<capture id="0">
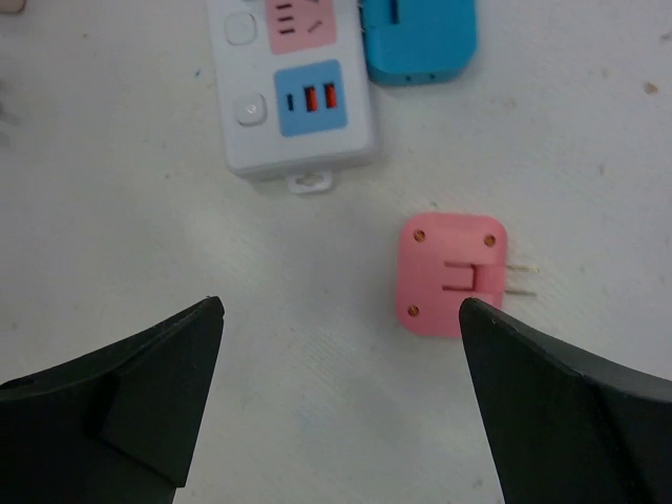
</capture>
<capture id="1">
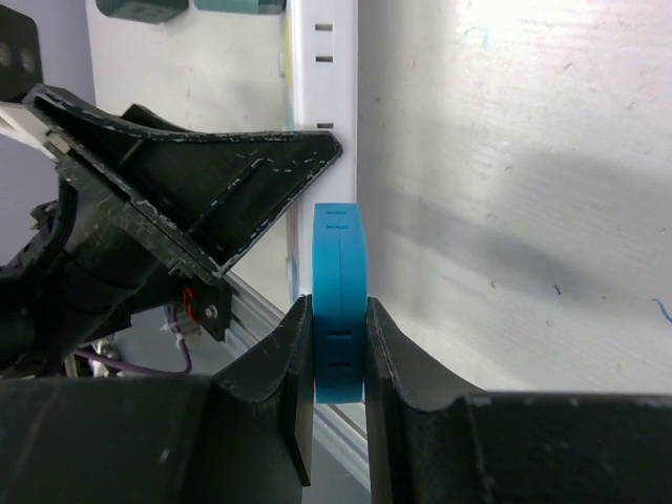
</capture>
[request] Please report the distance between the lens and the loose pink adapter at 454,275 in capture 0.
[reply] around 0.213 metres
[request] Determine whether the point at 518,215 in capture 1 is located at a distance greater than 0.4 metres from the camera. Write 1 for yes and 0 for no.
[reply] 0
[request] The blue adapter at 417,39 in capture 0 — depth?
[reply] around 0.206 metres
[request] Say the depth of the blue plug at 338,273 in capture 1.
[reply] around 0.124 metres
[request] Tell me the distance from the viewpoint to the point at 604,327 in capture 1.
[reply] around 0.183 metres
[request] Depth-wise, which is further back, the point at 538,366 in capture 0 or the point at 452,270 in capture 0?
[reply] the point at 452,270 in capture 0
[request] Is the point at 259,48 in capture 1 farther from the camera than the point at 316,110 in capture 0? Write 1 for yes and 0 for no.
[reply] 1
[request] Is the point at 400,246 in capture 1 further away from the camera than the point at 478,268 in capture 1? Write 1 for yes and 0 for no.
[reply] 1
